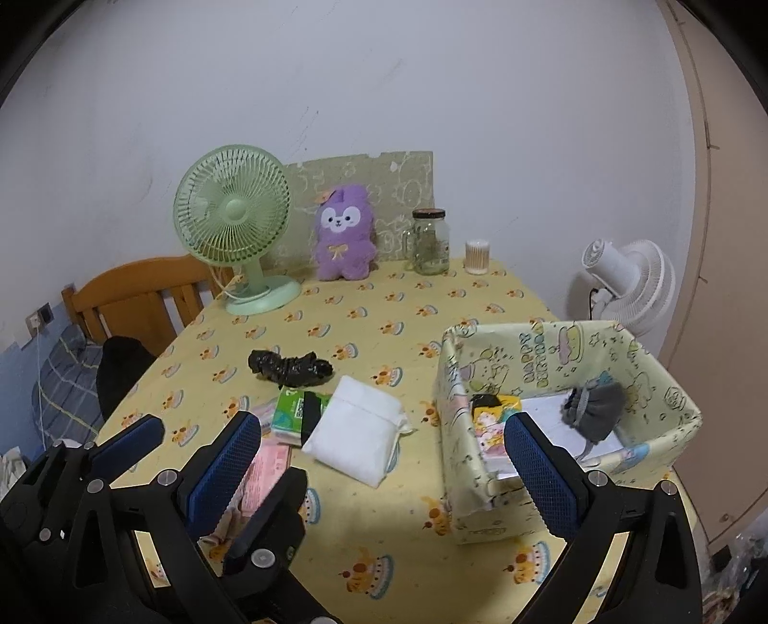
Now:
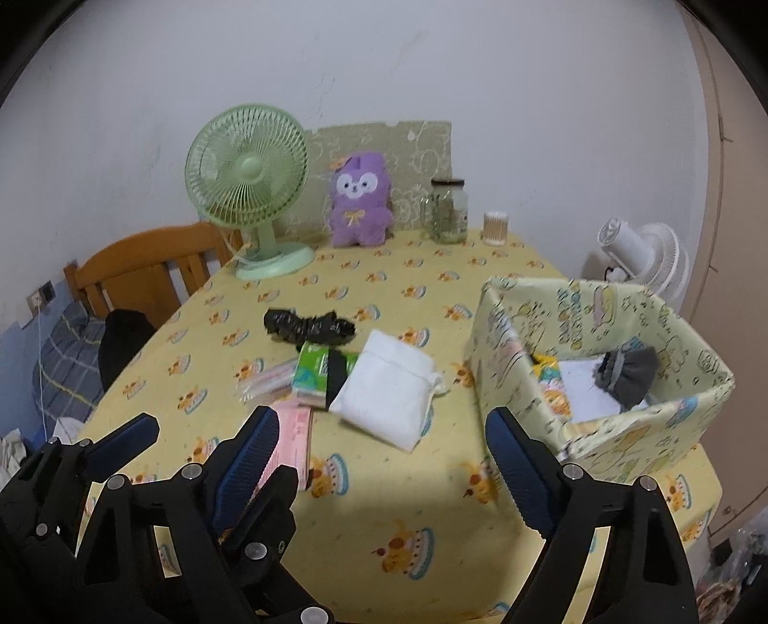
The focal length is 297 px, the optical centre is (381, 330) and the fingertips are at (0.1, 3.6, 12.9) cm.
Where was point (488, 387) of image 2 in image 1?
[444, 432]
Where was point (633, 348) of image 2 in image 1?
[600, 385]
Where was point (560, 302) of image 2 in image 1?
[523, 345]
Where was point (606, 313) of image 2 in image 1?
[572, 351]
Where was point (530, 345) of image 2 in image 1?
[494, 386]
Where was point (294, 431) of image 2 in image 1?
[274, 467]
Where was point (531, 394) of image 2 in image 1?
[466, 449]
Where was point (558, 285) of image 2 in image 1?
[519, 329]
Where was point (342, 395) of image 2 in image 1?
[314, 437]
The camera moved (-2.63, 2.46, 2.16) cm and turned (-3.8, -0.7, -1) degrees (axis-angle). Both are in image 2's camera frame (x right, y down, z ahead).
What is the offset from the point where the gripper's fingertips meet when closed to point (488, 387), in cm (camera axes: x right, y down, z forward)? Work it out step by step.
Same point in image 1: (444, 432)
Lens distortion: too large to triangulate
Estimated depth ~ 19.7 cm
Right of the camera ~ 7.6 cm
Down from the camera ~ 4.0 cm
Offset = (right, down, depth) - fingertips = (7.6, 4.0, 19.7) - (0.1, 3.6, 12.9) = (7.5, 0.4, 6.8) cm
Would closing now pinch that exact spot? no
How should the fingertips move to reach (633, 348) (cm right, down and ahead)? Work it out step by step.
Same point in image 1: (600, 385)
Lens distortion: too large to triangulate
Estimated depth ~ 20.6 cm
Right of the camera ~ 24.0 cm
Down from the camera ~ 1.7 cm
Offset = (right, down, depth) - fingertips = (24.0, 1.7, 20.6) - (0.1, 3.6, 12.9) = (23.9, -1.9, 7.7) cm
Would closing now pinch that exact spot? no
